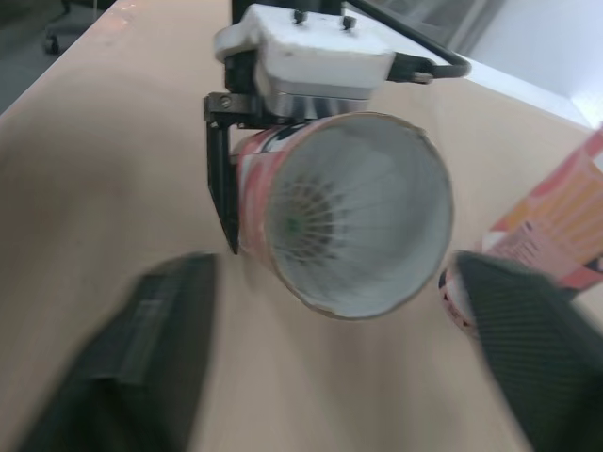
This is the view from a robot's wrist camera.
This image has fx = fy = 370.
* **distance from camera to the surface at [325, 88]:** 0.128 m
* **the surface at [480, 342] → the surface at [325, 88] length:** 0.093 m
* **the surface at [488, 331] depth estimate:** 0.087 m
* **estimated depth of the surface at [480, 342]:** 0.091 m
